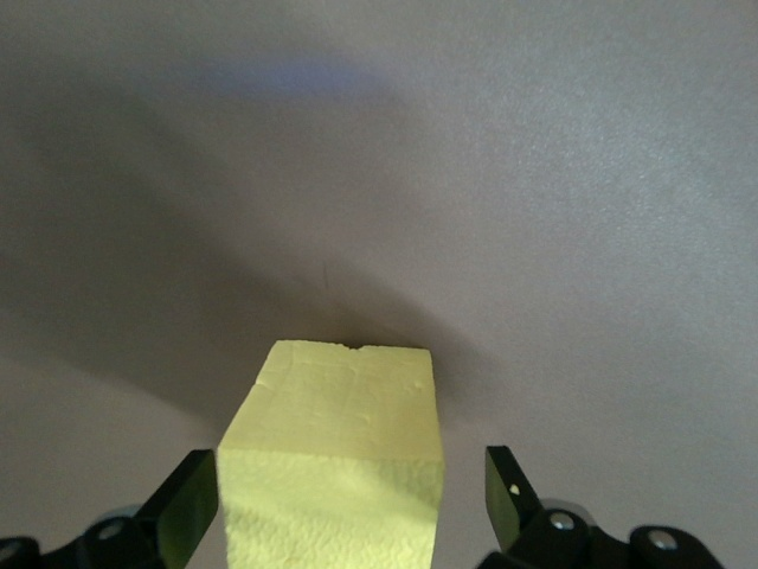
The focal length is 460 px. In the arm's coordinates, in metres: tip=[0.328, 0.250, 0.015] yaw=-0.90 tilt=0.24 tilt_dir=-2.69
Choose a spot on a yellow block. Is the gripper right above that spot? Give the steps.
Yellow block: at (333, 467)
Where the gripper would land: (351, 453)
Gap right in the image ≈ 0.001 m
Gap up in the image ≈ 0.030 m (measured parallel to the ground, though from here the point appears below the landing spot)
Image right, in the arm's axes = (cos(yaw), sin(yaw)) = (cos(-0.90), sin(-0.90)) = (0.622, -0.783)
Image up, in the arm's axes = (-sin(yaw), cos(yaw)) = (0.783, 0.622)
Move = gap right × image right + gap up × image up = 0.001 × (0.622, -0.783) + 0.030 × (0.783, 0.622) = (0.024, 0.018) m
Goal = tip + move = (0.328, 0.250) + (0.024, 0.018) = (0.352, 0.268) m
Length of the move = √(0.024² + 0.018²) = 0.030 m
Lined up (within 0.02 m)? 0.030 ≥ 0.02, so no
